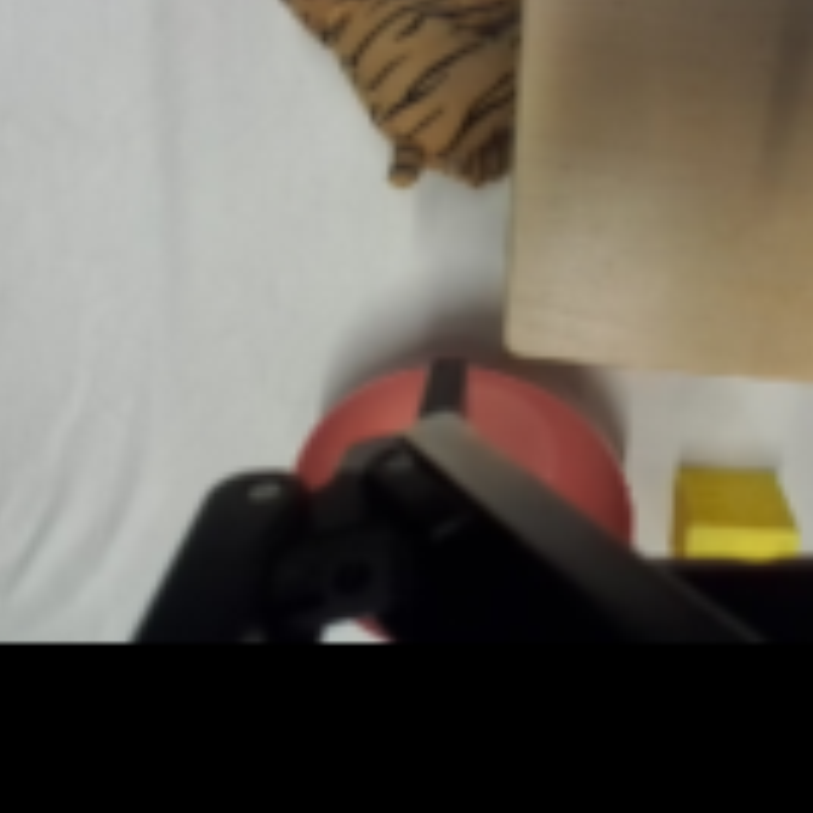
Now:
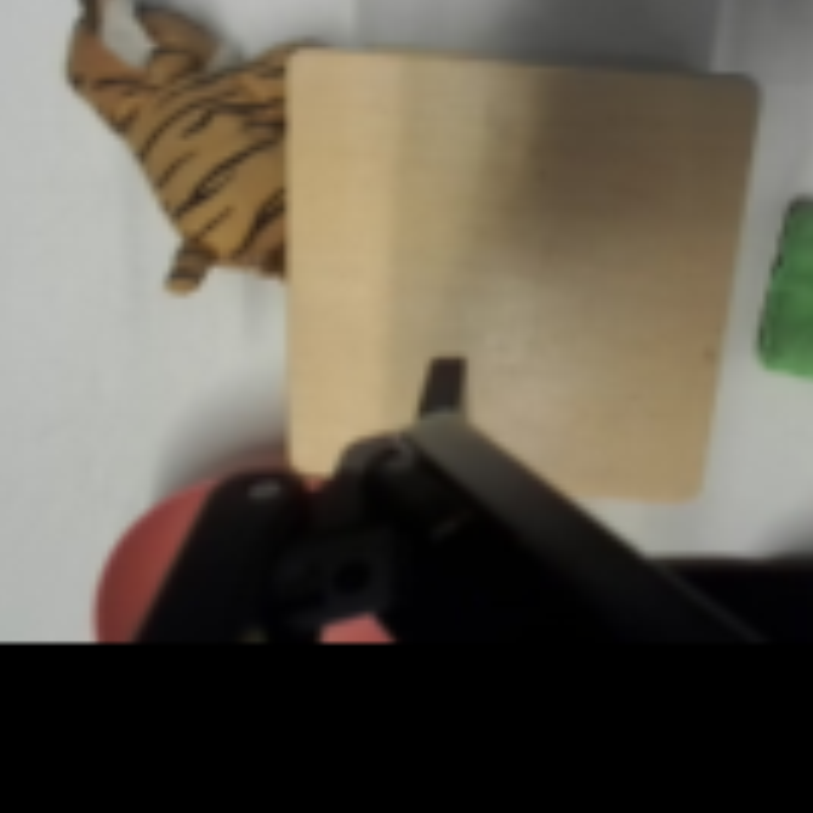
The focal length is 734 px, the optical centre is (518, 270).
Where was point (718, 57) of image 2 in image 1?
out of view
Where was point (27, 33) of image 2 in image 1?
out of view
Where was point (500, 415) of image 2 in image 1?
[702, 304]
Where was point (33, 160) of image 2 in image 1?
[221, 74]
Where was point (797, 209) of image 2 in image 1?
out of view
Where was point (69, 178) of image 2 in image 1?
[254, 92]
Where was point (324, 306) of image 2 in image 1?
[547, 196]
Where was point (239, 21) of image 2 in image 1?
out of view
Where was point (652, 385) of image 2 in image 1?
out of view
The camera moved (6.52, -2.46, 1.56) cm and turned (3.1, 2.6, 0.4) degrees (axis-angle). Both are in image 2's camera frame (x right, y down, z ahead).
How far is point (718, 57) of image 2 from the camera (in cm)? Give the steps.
Match in image 1: out of view, so can't triangulate
Depth ≈ 33.0 cm
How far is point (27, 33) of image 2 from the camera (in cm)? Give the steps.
Match in image 1: out of view, so can't triangulate
Depth ≈ 33.5 cm
